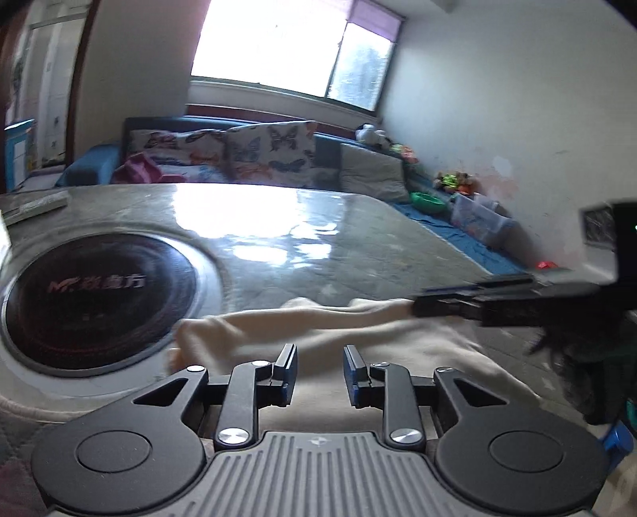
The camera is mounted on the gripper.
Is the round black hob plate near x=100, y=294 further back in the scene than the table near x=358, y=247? no
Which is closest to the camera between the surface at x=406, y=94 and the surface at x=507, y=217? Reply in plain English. Between the surface at x=406, y=94 and the surface at x=507, y=217, the lens is nearest to the surface at x=507, y=217.
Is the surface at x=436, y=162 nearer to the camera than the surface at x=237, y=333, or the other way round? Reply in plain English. From the camera's viewpoint, the closer of the surface at x=237, y=333 and the surface at x=436, y=162 is the surface at x=237, y=333.
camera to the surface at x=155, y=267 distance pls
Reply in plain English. The z-distance from the camera to the surface at x=155, y=267 is 0.28 m.
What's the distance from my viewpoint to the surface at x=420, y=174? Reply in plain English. The range from the camera to the surface at x=420, y=174 is 2.44 m.
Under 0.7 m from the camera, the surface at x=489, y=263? no
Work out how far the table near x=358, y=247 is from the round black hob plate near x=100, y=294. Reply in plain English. The direct distance between the table near x=358, y=247 and the round black hob plate near x=100, y=294 works out to 0.35 m.
